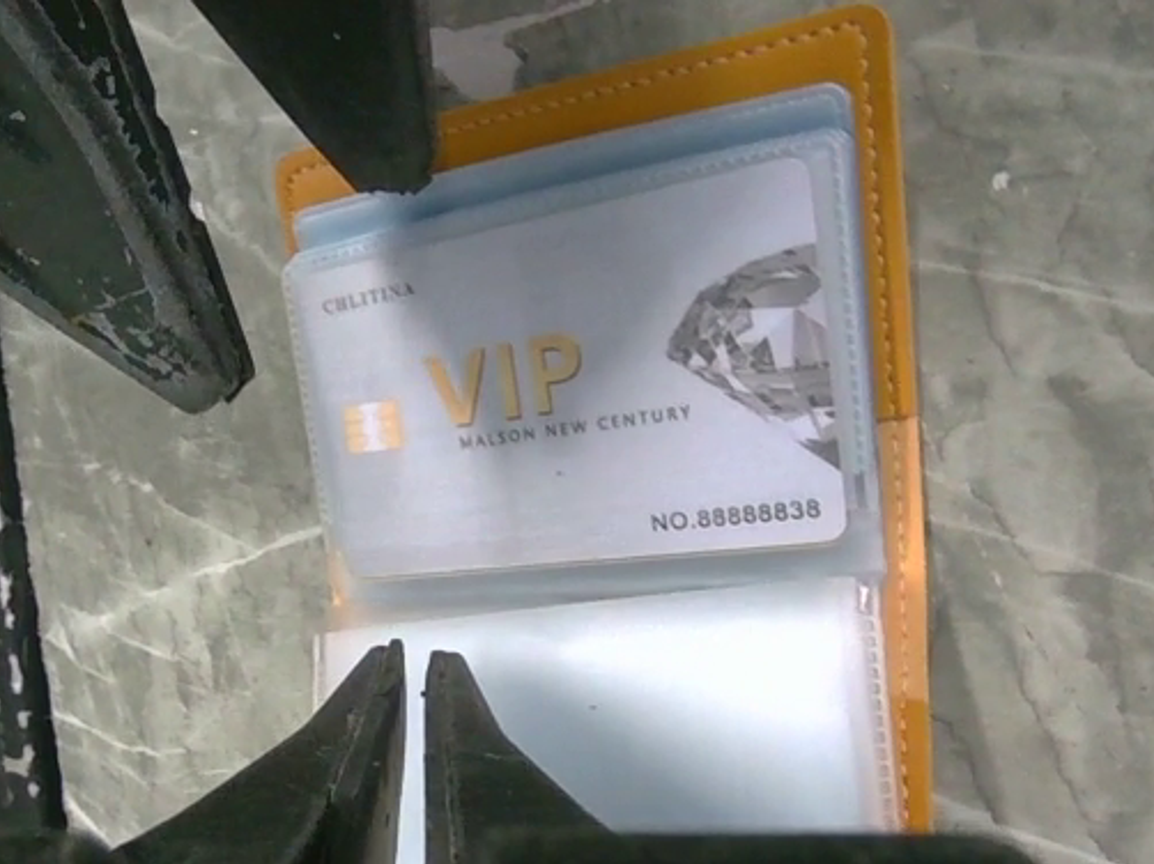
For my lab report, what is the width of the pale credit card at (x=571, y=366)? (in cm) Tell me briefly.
The pale credit card at (x=571, y=366) is approximately 5.4 centimetres in width.
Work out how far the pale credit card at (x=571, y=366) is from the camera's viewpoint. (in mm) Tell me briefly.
In camera coordinates, the pale credit card at (x=571, y=366) has a depth of 155 millimetres.
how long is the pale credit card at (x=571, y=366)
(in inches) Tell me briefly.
Taking its longest dimension, the pale credit card at (x=571, y=366) measures about 3.5 inches.
